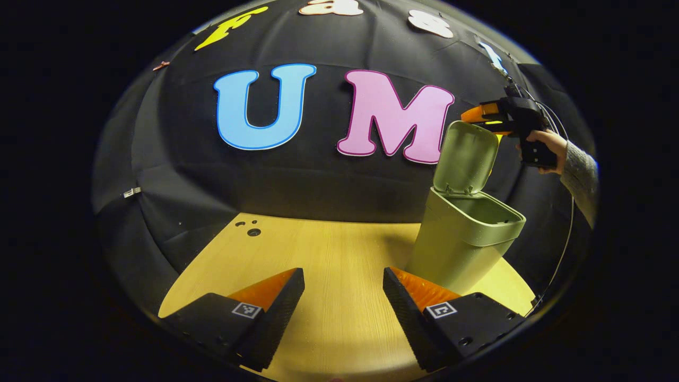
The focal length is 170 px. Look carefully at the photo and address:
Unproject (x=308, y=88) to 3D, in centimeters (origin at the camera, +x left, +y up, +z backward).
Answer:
(8.7, 33.4, -37.4)

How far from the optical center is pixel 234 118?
383 mm

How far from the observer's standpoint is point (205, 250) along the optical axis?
0.408 metres

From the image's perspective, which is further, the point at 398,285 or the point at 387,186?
the point at 387,186

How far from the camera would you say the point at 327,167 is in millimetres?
512

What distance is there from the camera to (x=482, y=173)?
0.334m

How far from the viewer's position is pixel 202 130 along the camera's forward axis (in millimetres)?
394

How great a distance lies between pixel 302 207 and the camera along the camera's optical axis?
60.7 centimetres

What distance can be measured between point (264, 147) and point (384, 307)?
58.4cm

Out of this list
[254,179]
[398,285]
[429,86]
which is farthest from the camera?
[254,179]

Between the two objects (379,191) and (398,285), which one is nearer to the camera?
(398,285)

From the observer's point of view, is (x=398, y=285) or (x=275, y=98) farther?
(x=275, y=98)

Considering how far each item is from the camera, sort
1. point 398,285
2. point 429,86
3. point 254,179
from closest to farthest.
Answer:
point 398,285
point 429,86
point 254,179

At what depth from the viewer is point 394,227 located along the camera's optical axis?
65.7 centimetres

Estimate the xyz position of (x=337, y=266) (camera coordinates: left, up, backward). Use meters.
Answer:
(0.007, -0.226, -0.445)

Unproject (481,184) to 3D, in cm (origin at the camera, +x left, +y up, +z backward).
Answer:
(-39.3, 3.7, -35.0)

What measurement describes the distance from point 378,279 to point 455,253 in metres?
0.235

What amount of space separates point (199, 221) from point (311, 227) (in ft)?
1.885

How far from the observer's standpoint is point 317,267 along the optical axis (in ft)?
1.427

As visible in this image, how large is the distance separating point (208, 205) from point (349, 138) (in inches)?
25.68

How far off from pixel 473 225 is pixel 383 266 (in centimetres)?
31.7

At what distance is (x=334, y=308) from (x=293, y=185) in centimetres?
43.4

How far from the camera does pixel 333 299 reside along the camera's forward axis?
0.330m
